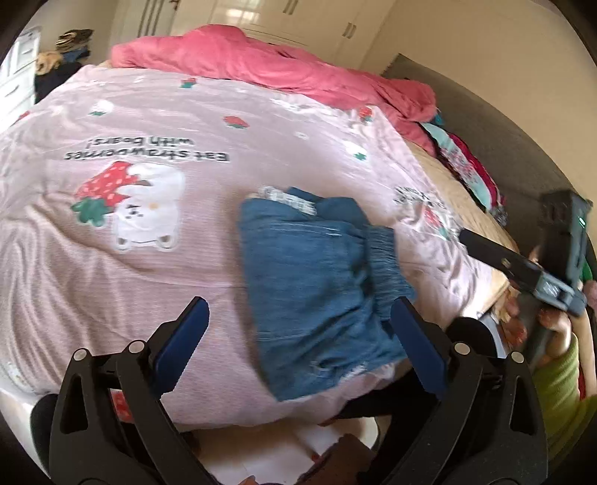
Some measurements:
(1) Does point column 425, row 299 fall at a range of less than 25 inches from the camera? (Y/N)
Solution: Y
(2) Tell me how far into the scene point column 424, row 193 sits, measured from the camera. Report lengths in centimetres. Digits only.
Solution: 55.7
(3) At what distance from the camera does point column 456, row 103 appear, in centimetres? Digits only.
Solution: 124.5
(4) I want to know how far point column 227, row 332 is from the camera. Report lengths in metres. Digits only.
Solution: 0.172
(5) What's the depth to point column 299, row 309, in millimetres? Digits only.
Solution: 173
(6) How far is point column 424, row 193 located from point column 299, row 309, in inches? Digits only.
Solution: 21.6
